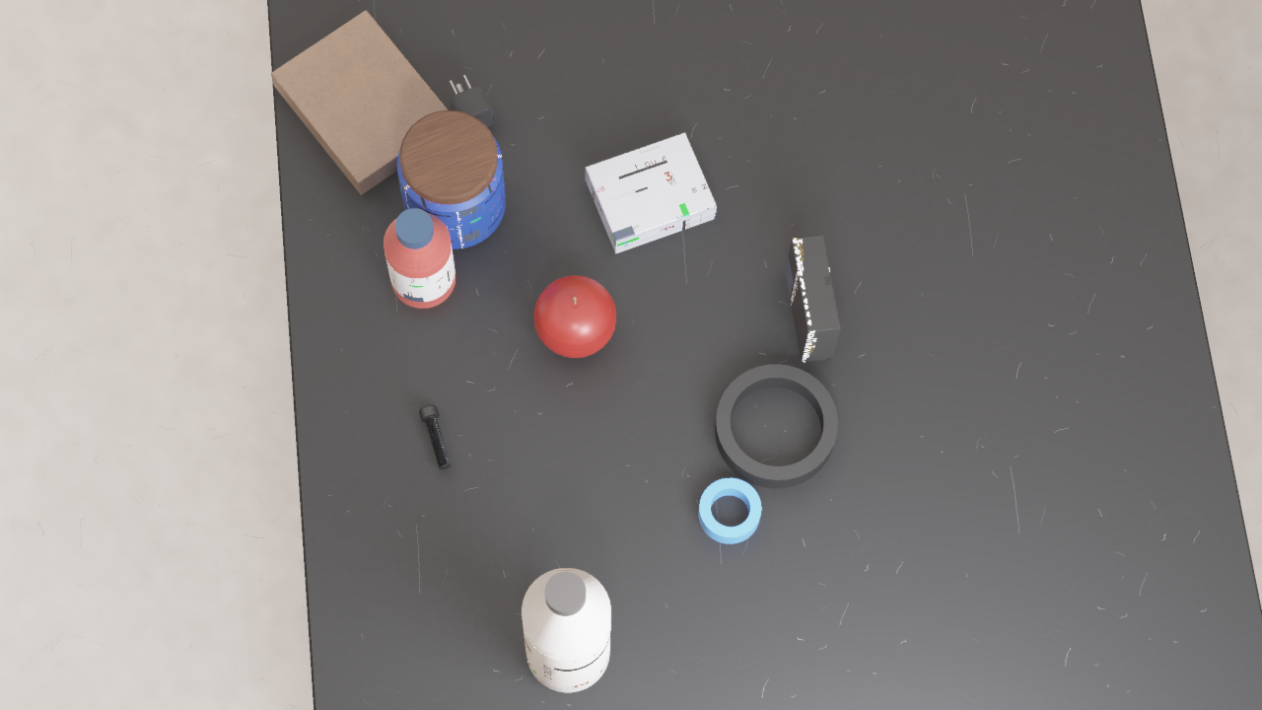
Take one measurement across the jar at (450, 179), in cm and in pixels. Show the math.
Actual size ≈ 8.4 cm
Edges: (399, 184), (502, 175)
Apparent size = √((502 - 399)² + (184 - 175)²) = 103 px
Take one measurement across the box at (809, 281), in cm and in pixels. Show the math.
Actual size ≈ 10.4 cm
Edges: (801, 236), (823, 359)
Apparent size = √((823 - 801)² + (359 - 236)²) = 125 px
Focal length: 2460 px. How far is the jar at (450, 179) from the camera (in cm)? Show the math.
Distance = focal length · actual size / apparent size = 2460 · 8.4 / 103 = 200.6 cm
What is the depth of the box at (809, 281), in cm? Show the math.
Distance = focal length · actual size / apparent size = 2460 · 10.4 / 125 = 204.7 cm
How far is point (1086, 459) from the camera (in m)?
2.015
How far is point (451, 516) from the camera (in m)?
1.991
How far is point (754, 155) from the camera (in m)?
2.103
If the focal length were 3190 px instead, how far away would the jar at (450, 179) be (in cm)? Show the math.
Distance = focal length · actual size / apparent size = 3190 · 8.4 / 103 = 260.2 cm
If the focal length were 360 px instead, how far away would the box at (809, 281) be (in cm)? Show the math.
Distance = focal length · actual size / apparent size = 360 · 10.4 / 125 = 30.0 cm
